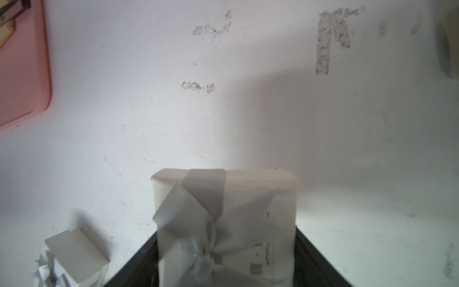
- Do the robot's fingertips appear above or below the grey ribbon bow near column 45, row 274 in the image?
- Above.
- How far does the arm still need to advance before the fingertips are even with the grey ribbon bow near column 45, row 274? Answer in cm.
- 4 centimeters.
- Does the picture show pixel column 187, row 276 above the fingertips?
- No.
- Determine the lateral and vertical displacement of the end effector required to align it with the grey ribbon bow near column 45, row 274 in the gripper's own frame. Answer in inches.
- 8 inches to the left / 5 inches down.
